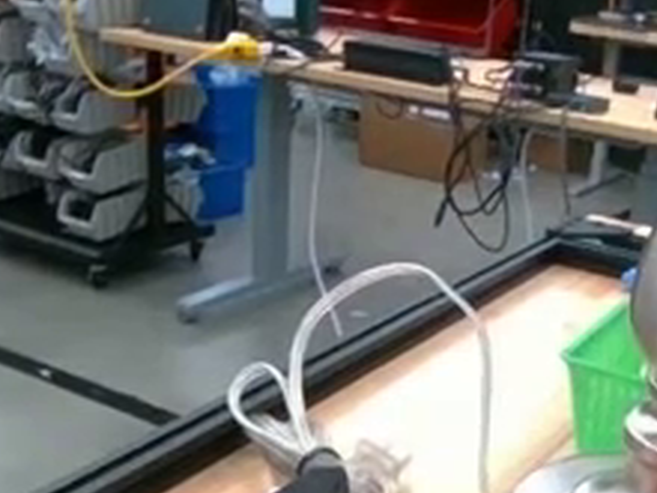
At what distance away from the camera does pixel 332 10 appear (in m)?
5.09

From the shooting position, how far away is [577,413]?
1.502ft

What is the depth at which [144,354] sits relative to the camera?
92.67 inches

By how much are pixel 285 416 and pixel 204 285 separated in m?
2.35

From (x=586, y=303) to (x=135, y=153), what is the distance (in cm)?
229.8

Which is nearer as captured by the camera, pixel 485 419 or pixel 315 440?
pixel 315 440

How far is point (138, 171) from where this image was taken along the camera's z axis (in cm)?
287.5

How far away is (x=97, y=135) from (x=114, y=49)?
258 millimetres

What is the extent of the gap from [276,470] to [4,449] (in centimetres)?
161.8

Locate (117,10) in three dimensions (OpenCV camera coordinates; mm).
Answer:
(-502, -573, 2572)

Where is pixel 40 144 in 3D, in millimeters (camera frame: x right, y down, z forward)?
(-801, -278, 2966)

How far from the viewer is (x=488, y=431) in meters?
0.49

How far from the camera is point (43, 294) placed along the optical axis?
8.843 ft

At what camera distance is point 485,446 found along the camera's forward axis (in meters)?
0.48

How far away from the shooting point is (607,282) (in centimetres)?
76.1

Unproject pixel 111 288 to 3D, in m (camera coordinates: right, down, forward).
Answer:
(-0.571, 0.121, 2.746)

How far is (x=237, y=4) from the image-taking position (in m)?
2.53

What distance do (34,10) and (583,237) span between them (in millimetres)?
2234

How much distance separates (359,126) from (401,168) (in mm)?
258
